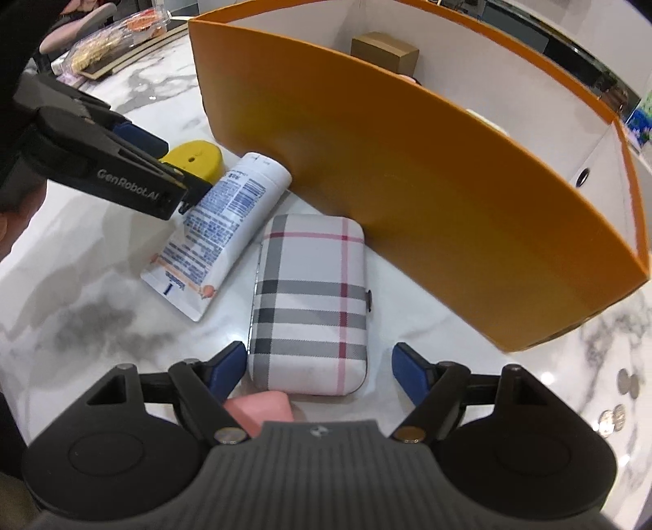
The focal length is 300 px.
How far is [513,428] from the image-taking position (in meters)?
0.052

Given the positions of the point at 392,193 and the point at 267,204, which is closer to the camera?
the point at 392,193

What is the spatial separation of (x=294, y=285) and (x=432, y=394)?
0.098 m

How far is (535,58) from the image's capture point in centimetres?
16.6

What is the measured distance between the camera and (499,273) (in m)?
0.129

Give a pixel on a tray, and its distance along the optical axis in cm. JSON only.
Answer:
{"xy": [111, 58], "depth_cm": 30.9}

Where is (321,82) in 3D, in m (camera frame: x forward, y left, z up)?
(0.119, 0.000, 0.088)

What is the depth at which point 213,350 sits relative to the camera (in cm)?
16.1

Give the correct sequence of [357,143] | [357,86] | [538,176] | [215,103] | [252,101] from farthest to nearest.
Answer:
[215,103] → [252,101] → [357,143] → [357,86] → [538,176]

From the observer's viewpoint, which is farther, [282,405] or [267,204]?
[267,204]

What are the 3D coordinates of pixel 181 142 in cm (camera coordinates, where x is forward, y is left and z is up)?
(23.7, 12.7, 12.0)

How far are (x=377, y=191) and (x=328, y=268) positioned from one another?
0.048 metres

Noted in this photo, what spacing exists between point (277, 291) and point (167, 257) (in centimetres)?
7.8

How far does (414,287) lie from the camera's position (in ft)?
0.606

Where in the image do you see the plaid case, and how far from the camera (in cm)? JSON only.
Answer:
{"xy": [312, 302], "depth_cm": 15.3}

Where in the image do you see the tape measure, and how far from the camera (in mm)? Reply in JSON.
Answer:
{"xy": [198, 157], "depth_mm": 200}

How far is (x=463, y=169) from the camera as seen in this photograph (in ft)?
0.345

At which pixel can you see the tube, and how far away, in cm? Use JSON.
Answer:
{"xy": [222, 232], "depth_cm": 17.3}

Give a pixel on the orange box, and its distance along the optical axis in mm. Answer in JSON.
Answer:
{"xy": [448, 196], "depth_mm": 120}

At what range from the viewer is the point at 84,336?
15.6 centimetres

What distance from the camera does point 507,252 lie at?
117mm

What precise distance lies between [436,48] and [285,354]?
307 mm
